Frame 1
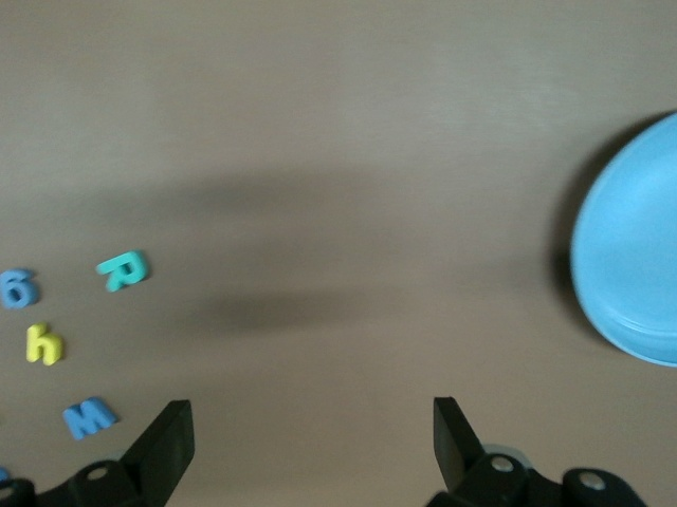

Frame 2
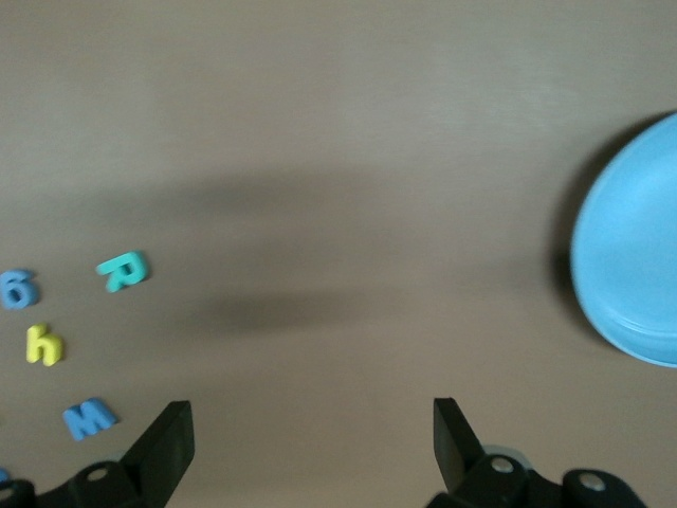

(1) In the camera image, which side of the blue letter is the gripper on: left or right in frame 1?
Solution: right
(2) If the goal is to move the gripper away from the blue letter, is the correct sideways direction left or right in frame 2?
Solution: right
